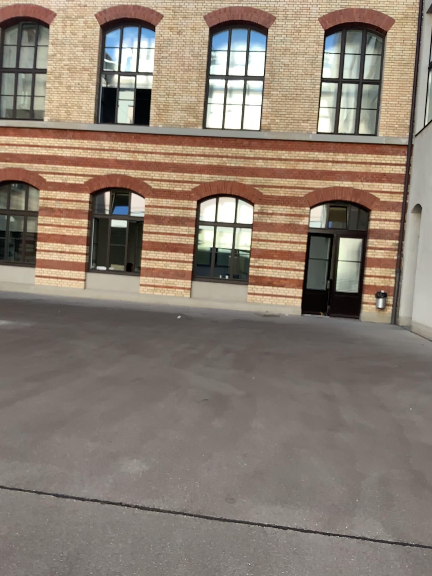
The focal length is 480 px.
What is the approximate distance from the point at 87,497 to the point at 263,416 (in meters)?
2.06

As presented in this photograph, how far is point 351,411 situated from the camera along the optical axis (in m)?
4.67

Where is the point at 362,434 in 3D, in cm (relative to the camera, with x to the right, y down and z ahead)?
(122, 124, 405)

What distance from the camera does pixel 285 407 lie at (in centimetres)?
464

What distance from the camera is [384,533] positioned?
2.48m

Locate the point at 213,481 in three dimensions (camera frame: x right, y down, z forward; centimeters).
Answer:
(-2, 118, 293)

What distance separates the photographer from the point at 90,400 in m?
4.45

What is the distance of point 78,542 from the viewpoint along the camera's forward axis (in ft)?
7.23

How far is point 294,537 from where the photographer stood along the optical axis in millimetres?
2381

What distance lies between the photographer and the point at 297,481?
301 cm

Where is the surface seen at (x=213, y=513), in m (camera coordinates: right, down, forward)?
(-0.02, 1.20, 2.55)

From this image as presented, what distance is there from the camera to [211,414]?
428cm

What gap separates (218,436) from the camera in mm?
3734

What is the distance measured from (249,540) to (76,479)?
1.08m
